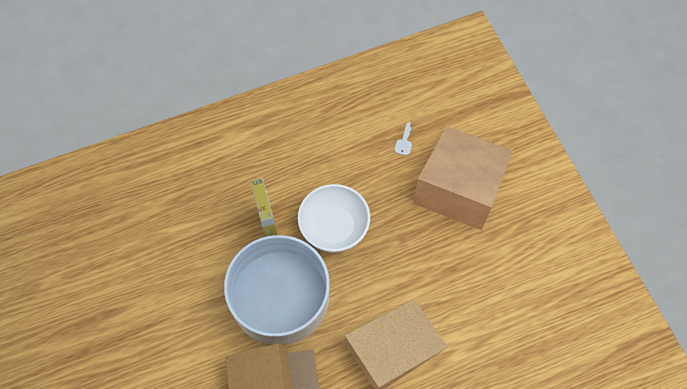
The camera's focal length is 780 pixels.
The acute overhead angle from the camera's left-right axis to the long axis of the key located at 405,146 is 75°.
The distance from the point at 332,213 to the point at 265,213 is 133 mm.
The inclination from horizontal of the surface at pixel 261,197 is 0°.
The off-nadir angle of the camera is 24°.
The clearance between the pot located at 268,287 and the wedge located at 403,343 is 41 mm.
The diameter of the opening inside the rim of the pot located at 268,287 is 130 mm.
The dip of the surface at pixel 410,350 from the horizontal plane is 21°.
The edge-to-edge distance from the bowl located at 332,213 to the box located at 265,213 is 32 mm.
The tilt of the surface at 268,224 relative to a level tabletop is 90°.
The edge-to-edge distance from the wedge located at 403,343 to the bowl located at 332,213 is 101 mm.
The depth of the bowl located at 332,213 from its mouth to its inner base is 28 mm.
